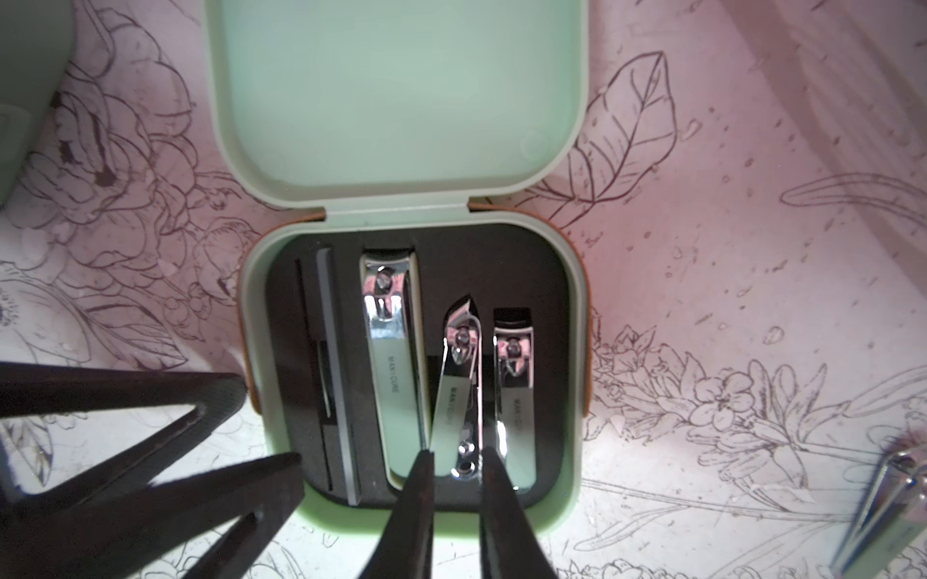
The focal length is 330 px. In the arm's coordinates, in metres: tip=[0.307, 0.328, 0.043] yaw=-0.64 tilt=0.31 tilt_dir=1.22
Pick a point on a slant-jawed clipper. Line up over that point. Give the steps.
Slant-jawed clipper: at (459, 382)
Spot straight below the gripper: (462, 432)
Error right in the image ≈ -0.002 m
Error up in the image ≈ 0.017 m
Image right, in the arm's axes = (cos(yaw), sin(yaw)) = (cos(-0.64), sin(-0.64)) = (0.802, -0.597)
Image up, in the arm's axes = (-sin(yaw), cos(yaw)) = (0.597, 0.802)
Move = error right · image right + error up · image up = -0.002 · (0.802, -0.597) + 0.017 · (0.597, 0.802) = (0.009, 0.015) m
Goal = tip + move = (0.307, 0.328) + (0.009, 0.015) = (0.316, 0.343) m
Length of the move = √(0.009² + 0.015²) = 0.017 m
Already lined up (within 0.02 m)? 0.017 < 0.02, so yes
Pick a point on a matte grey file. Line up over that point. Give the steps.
Matte grey file: at (334, 382)
Spot straight below the gripper: (462, 432)
Error right in the image ≈ -0.045 m
Error up in the image ≈ 0.015 m
Image right, in the arm's axes = (cos(yaw), sin(yaw)) = (cos(-0.64), sin(-0.64)) = (0.802, -0.597)
Image up, in the arm's axes = (-sin(yaw), cos(yaw)) = (0.597, 0.802)
Move = error right · image right + error up · image up = -0.045 · (0.802, -0.597) + 0.015 · (0.597, 0.802) = (-0.027, 0.039) m
Goal = tip + move = (0.307, 0.328) + (-0.027, 0.039) = (0.280, 0.367) m
Length of the move = √((-0.027)² + 0.039²) = 0.047 m
Already lined up (within 0.02 m)? 0.047 ≥ 0.02, so no
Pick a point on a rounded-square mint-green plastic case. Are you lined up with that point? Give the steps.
Rounded-square mint-green plastic case: at (578, 351)
Spot straight below the gripper: (462, 432)
Error right in the image ≈ 0.035 m
Error up in the image ≈ 0.030 m
Image right, in the arm's axes = (cos(yaw), sin(yaw)) = (cos(-0.64), sin(-0.64)) = (0.802, -0.597)
Image up, in the arm's axes = (-sin(yaw), cos(yaw)) = (0.597, 0.802)
Move = error right · image right + error up · image up = 0.035 · (0.802, -0.597) + 0.030 · (0.597, 0.802) = (0.046, 0.003) m
Goal = tip + move = (0.307, 0.328) + (0.046, 0.003) = (0.353, 0.331) m
Length of the move = √(0.046² + 0.003²) = 0.046 m
Lined up (within 0.02 m)? 0.046 ≥ 0.02, so no
